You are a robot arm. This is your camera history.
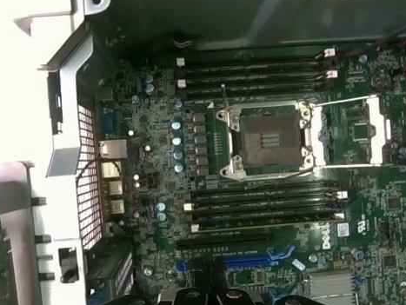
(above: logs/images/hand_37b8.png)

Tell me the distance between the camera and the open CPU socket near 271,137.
Approx. 34.2 centimeters.
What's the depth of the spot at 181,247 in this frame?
Approx. 32.9 centimeters.
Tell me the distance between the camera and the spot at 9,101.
Approx. 34.6 centimeters.
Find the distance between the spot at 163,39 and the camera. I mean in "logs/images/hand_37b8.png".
Approx. 30.7 centimeters.
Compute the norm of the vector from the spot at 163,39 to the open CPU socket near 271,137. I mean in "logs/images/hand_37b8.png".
Approx. 13.8 centimeters.
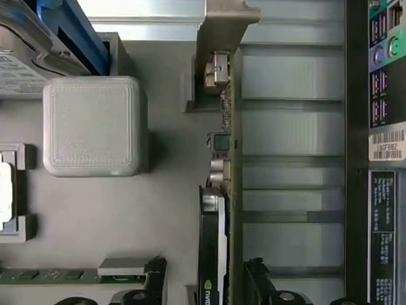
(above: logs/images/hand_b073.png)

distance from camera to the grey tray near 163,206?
Approx. 23.5 centimeters.
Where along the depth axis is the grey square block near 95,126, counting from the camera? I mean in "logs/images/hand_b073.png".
Approx. 9.4 centimeters.
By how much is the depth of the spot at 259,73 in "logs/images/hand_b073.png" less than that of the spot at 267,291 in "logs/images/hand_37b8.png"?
9.3 centimeters.
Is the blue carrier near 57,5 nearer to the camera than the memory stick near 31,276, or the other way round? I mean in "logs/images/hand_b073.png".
The blue carrier.
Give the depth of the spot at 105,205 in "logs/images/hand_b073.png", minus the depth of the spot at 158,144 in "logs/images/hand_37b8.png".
-10.3 centimeters.
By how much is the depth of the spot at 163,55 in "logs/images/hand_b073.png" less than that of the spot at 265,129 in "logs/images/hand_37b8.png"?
10.2 centimeters.
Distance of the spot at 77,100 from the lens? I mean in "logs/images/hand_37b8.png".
Approx. 20.2 centimeters.
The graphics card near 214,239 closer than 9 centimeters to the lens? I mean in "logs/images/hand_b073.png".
Nope.
